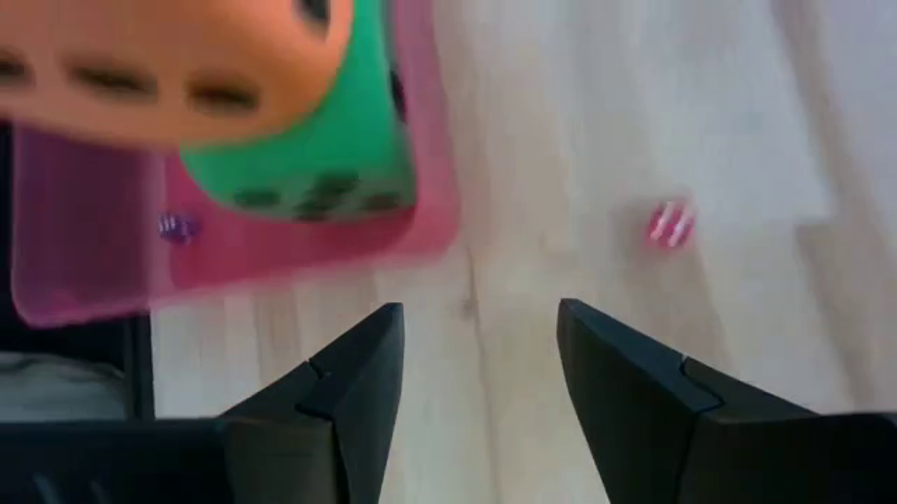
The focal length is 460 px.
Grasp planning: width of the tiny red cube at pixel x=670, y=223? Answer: It measures about 1.6 centimeters.
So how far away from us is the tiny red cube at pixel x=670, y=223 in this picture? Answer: 17.1 centimeters or so.
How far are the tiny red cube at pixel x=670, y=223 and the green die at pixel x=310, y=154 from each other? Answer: Around 13.1 centimeters.
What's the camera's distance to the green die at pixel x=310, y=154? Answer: I'd say 13.5 centimeters.
